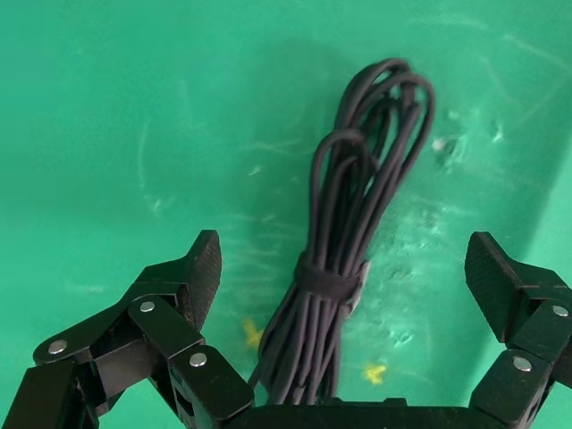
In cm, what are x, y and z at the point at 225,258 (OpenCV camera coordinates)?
(-2.0, 1.5, 13.7)

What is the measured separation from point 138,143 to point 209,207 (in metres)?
0.03

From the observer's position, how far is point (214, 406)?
0.241 feet

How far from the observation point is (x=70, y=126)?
0.442 ft

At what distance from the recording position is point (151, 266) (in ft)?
0.42

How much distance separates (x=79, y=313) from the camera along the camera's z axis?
0.478 ft

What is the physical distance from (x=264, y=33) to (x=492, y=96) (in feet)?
0.25

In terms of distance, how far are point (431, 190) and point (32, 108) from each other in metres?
0.13

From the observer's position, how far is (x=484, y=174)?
124 millimetres

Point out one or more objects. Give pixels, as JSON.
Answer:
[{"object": "data cable", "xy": [350, 222]}]

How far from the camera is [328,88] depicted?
0.12 meters

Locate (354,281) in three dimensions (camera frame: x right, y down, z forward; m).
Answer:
(0.023, 0.022, 0.126)

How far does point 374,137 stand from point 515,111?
0.154 feet

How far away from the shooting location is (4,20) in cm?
13.1

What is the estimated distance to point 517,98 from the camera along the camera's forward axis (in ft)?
0.39
